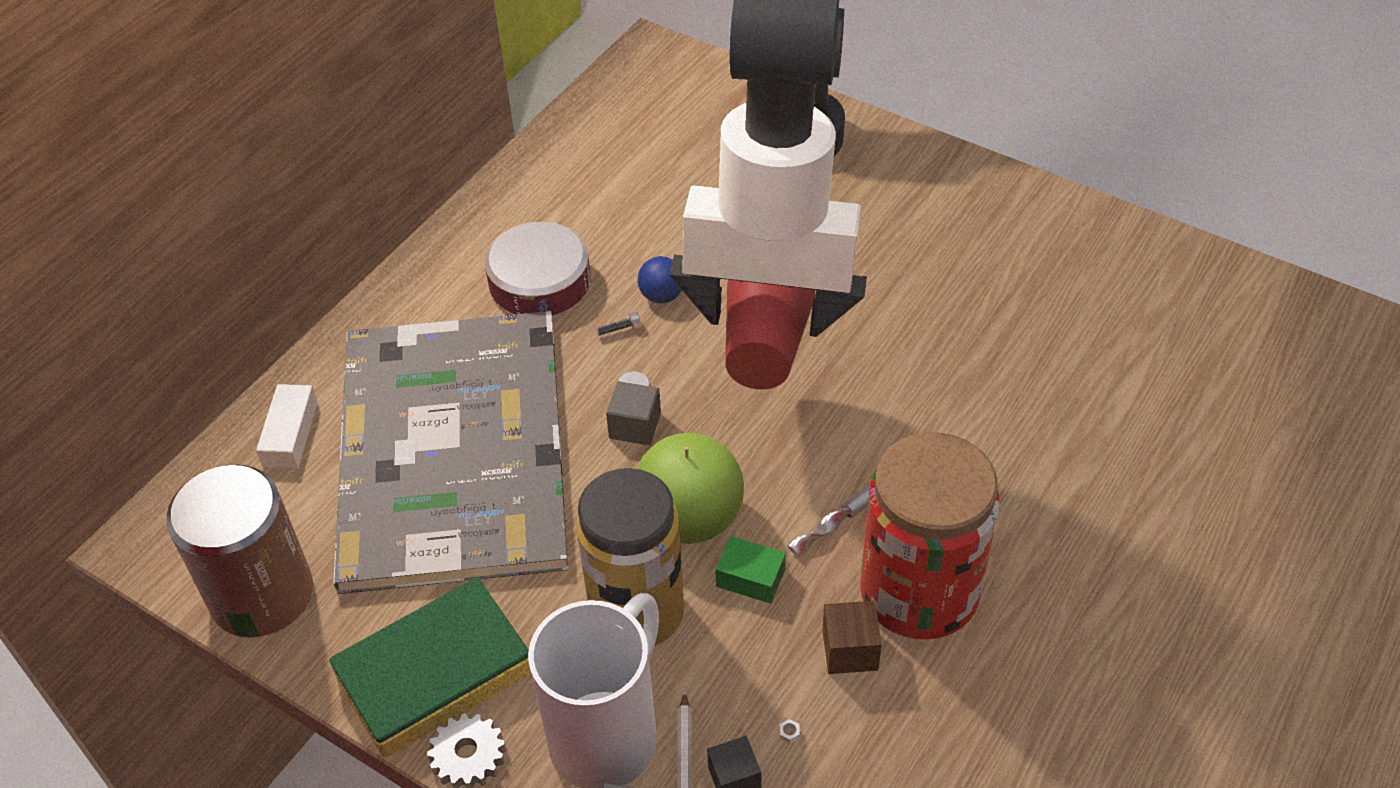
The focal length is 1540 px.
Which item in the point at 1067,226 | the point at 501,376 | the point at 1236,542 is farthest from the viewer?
the point at 1067,226

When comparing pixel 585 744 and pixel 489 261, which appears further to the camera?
pixel 489 261

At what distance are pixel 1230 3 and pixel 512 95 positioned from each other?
1342 mm

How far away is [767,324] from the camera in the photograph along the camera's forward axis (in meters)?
1.093

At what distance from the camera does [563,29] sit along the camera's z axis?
2861 millimetres

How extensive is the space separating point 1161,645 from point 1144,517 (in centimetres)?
10.7

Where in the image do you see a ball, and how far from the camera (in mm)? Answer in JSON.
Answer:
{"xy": [658, 280], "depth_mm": 1244}

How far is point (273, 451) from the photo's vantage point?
3.797 feet

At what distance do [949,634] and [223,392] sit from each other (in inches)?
31.94

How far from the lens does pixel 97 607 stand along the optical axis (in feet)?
4.902

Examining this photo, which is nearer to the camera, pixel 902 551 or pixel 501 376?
pixel 902 551

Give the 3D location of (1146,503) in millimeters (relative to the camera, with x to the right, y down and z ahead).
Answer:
(327, 80, 1131)

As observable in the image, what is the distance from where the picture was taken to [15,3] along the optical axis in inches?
44.65

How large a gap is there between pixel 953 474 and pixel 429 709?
373 millimetres

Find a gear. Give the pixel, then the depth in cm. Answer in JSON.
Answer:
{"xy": [460, 738], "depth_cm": 101.3}

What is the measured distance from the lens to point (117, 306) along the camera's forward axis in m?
1.351

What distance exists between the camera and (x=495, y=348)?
1.225 meters

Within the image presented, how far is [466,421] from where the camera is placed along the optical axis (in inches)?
46.39

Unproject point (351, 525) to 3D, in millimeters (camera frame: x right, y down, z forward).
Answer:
(-253, 95, 1119)
